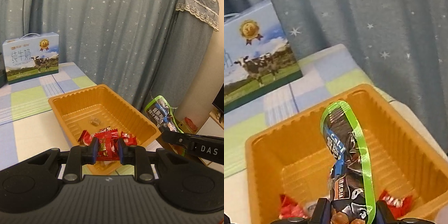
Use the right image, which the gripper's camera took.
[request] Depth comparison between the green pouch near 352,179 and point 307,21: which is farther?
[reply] Point 307,21.
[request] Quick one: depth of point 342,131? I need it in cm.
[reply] Around 16.4 cm.
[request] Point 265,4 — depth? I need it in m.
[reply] Around 0.662 m.
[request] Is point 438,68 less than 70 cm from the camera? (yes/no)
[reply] No.
